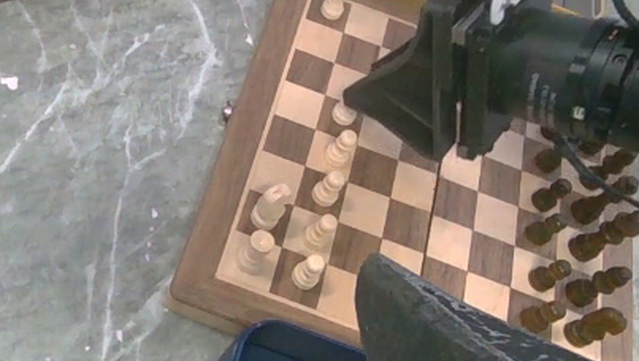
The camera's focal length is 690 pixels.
Which of pixel 184,97 or pixel 54,355 is the shorter distance from the camera?
(A) pixel 54,355
(B) pixel 184,97
(A)
Pixel 374,220 farther than pixel 577,111 by?
(A) 164 millimetres
(B) 105 millimetres
(B)
Need the farther of pixel 490,67 and pixel 279,121 from the camera.
(A) pixel 279,121
(B) pixel 490,67
(A)
camera to pixel 34,144 distance pls
(A) 669 millimetres
(B) 423 millimetres
(B)
